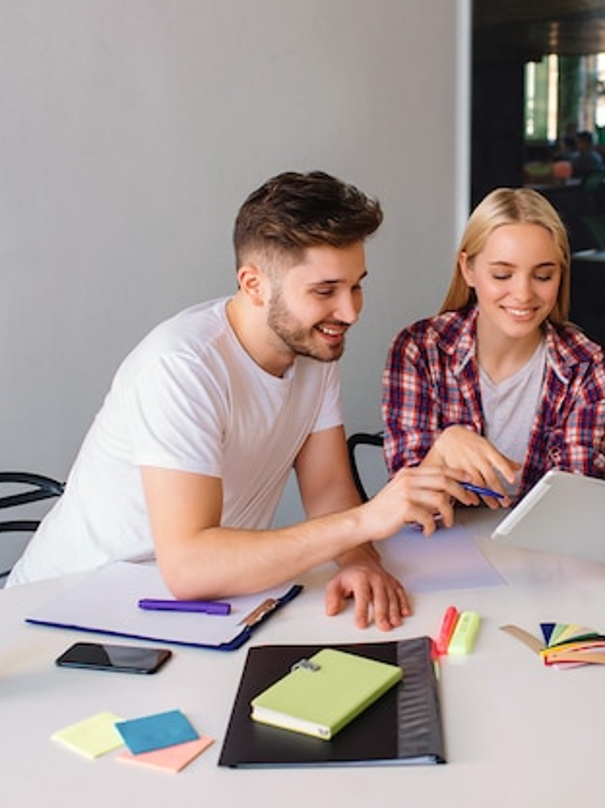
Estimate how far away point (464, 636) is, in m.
1.64
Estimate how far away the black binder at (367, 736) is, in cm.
137.7
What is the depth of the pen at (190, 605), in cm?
170.7
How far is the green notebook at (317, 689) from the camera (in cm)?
144.0
